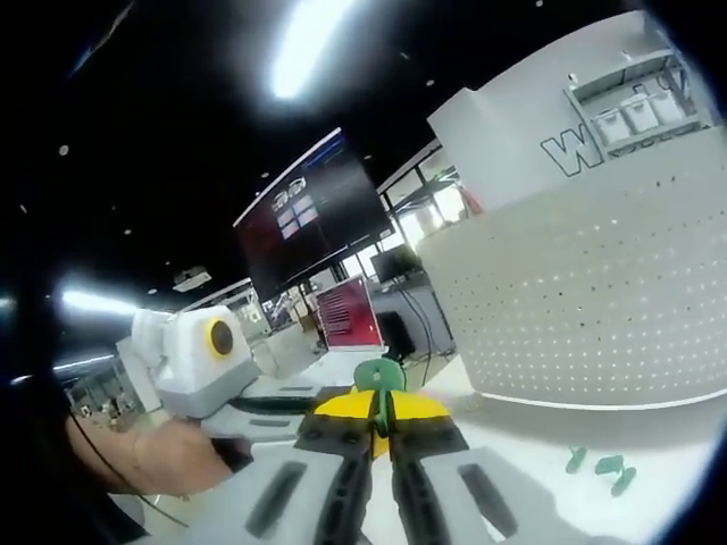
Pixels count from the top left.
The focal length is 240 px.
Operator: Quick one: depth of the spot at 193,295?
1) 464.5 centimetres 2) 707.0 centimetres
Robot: 1
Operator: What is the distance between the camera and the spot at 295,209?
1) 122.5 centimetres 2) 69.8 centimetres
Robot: 2
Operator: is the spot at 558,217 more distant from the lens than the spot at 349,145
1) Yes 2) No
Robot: 2
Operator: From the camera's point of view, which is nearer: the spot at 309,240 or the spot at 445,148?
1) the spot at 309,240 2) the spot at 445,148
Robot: 1
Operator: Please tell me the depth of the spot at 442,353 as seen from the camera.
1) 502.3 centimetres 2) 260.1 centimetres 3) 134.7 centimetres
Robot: 2
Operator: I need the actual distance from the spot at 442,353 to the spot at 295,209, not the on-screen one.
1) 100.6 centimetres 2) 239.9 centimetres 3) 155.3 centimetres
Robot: 2
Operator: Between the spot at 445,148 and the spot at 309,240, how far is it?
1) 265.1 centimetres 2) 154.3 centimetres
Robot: 1
